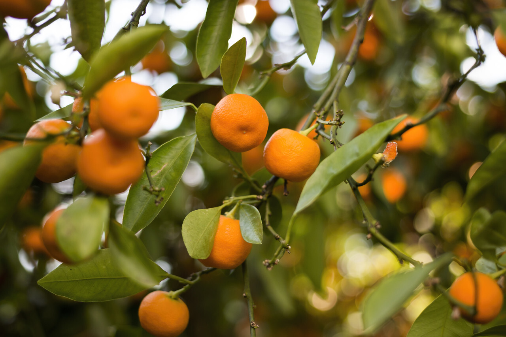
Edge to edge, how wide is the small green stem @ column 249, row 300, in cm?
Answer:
0.5 cm
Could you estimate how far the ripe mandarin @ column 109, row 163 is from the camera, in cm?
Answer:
27.8 cm
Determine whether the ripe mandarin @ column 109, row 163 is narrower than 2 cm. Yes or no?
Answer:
no
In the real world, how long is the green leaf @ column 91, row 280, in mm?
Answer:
111 mm
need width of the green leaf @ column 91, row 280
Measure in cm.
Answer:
4.4 cm
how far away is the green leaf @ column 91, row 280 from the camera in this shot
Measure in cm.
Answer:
37.0 cm
